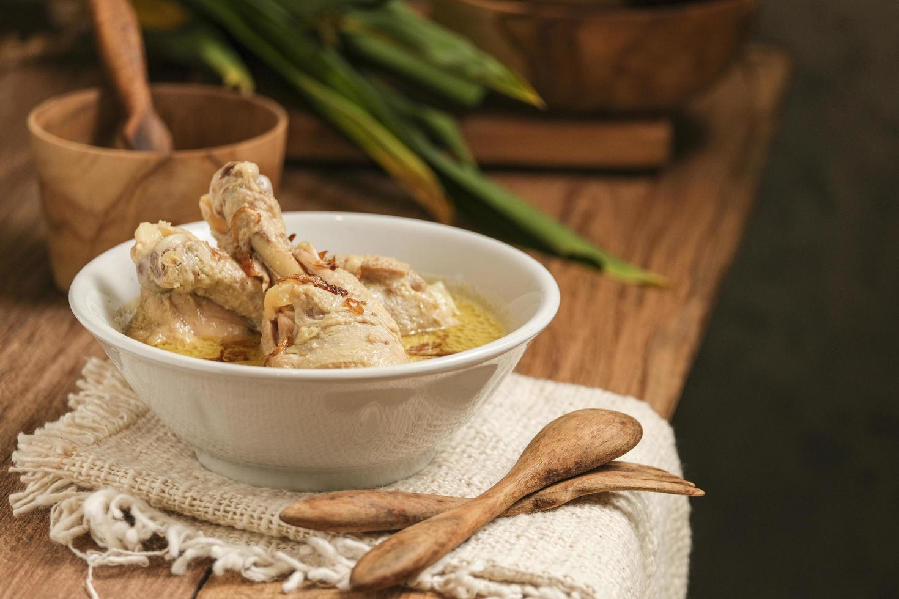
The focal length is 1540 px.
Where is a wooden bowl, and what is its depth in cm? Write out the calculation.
Position in the image: (141, 178)
Edges: (44, 199), (285, 111)
Span in the image = √((285 − 44)² + (199 − 111)²) = 257 px
Real span ≈ 11.5 cm
Distance = focal length × real span / span in the image = 1540 × 11.5 / 257 = 68.9 cm
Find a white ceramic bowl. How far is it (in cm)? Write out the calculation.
Position in the image: (328, 399)
Edges: (137, 395), (547, 323)
Span in the image = √((547 − 137)² + (395 − 323)²) = 416 px
Real span ≈ 13.7 cm
Distance = focal length × real span / span in the image = 1540 × 13.7 / 416 = 50.7 cm
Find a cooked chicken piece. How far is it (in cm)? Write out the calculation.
Position in the image: (298, 283)
Edges: (213, 177), (366, 363)
Span in the image = √((366 − 213)² + (363 − 177)²) = 241 px
Real span ≈ 8.3 cm
Distance = focal length × real span / span in the image = 1540 × 8.3 / 241 = 53.0 cm
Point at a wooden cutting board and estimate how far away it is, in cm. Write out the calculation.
Position in the image: (516, 143)
Edges: (290, 140), (669, 143)
Span in the image = √((669 − 290)² + (143 − 140)²) = 379 px
Real span ≈ 22.9 cm
Distance = focal length × real span / span in the image = 1540 × 22.9 / 379 = 93.1 cm
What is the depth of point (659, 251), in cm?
82.0
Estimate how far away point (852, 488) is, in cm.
119.1
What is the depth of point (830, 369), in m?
1.208
